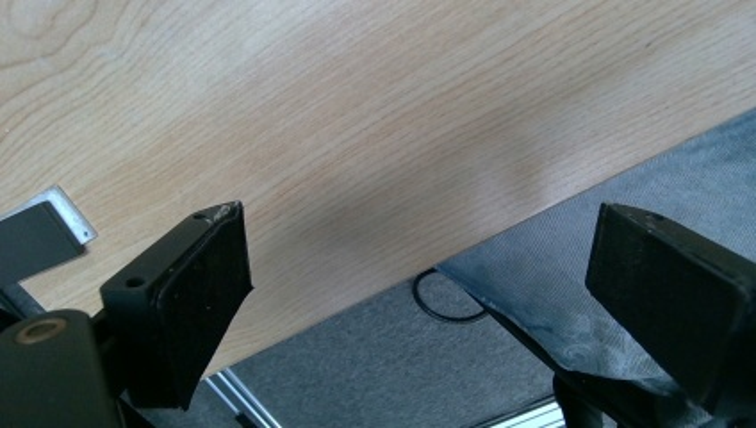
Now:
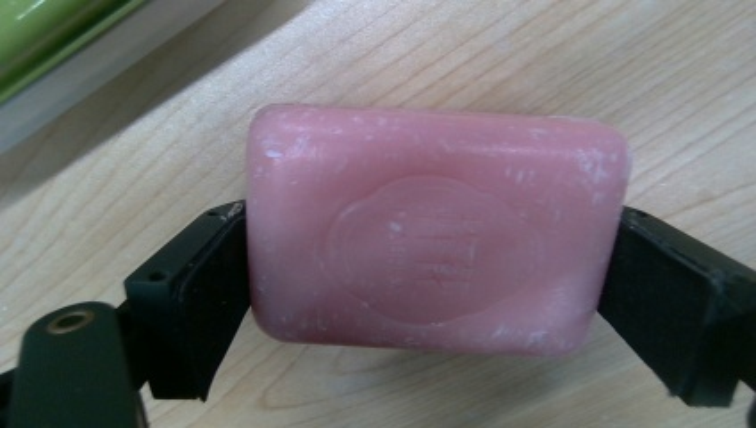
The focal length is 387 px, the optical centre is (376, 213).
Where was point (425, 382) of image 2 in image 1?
out of view
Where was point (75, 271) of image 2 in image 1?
out of view
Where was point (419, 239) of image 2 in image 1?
out of view
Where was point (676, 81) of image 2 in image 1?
out of view
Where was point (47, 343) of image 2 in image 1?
on the gripper
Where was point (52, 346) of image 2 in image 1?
on the gripper
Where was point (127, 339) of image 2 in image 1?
on the gripper
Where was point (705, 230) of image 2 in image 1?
out of view
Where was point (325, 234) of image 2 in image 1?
out of view
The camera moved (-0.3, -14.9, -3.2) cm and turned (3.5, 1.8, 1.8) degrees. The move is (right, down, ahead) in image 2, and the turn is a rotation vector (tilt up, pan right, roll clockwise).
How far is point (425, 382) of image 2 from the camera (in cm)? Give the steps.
In image 1: out of view, so can't triangulate
Depth by eye ≈ 12.2 cm
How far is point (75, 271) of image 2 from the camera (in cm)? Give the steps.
In image 1: out of view, so can't triangulate
Depth by eye ≈ 11.4 cm
